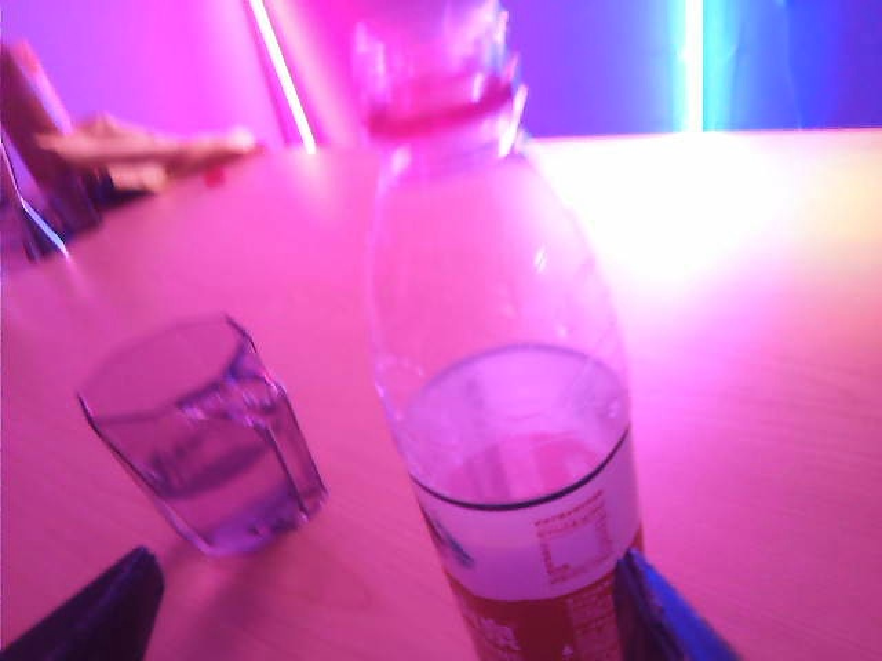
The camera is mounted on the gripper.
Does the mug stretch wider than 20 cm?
No
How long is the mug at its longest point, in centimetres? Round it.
12
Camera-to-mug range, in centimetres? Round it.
28
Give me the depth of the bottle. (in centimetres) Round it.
15
